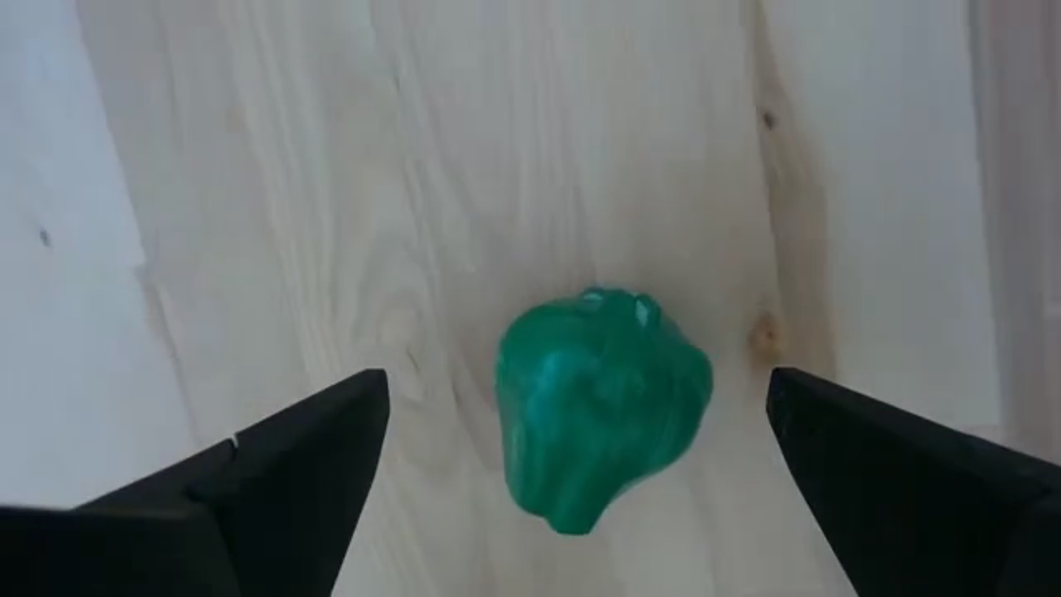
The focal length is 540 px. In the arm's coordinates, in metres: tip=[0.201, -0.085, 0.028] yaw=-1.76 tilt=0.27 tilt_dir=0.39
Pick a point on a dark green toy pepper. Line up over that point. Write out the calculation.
Dark green toy pepper: at (602, 388)
Spot straight below the gripper: (584, 397)
Gap right in the image ≈ 0.005 m
Gap up in the image ≈ 0.002 m
Image right, in the arm's axes = (cos(yaw), sin(yaw)) = (cos(-1.76), sin(-1.76)) = (-0.188, -0.982)
Image up, in the arm's axes = (-sin(yaw), cos(yaw)) = (0.982, -0.188)
Move = gap right × image right + gap up × image up = 0.005 × (-0.188, -0.982) + 0.002 × (0.982, -0.188) = (0.001, -0.005) m
New position = tip + move = (0.201, -0.085) + (0.001, -0.005) = (0.202, -0.090) m
Length of the move = √(0.001² + (-0.005)²) = 0.005 m
Lined up to begin with (within 0.02 m)? 0.005 < 0.02, so yes
